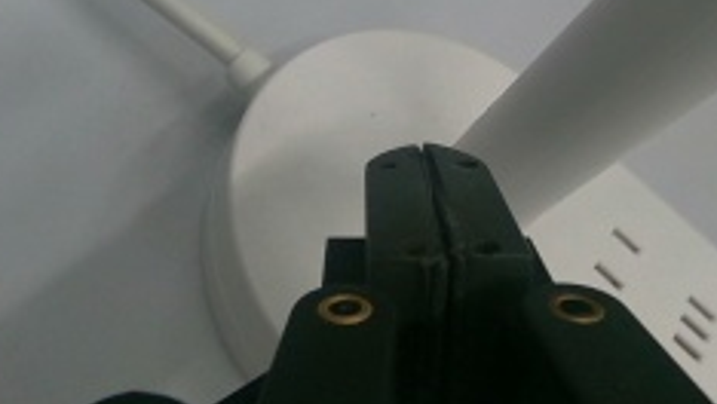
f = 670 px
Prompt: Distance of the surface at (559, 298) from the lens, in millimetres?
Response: I'd estimate 74 mm.

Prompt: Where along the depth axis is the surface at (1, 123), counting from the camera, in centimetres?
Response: Depth: 14.5 cm.

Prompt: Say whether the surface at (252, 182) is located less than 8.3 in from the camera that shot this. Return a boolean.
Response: true

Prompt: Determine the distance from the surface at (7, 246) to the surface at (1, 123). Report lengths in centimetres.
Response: Best guess: 2.9 cm.

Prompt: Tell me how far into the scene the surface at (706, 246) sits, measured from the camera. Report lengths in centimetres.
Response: It's about 17.1 cm away.

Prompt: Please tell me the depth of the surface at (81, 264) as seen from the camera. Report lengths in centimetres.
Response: Its depth is about 13.9 cm.

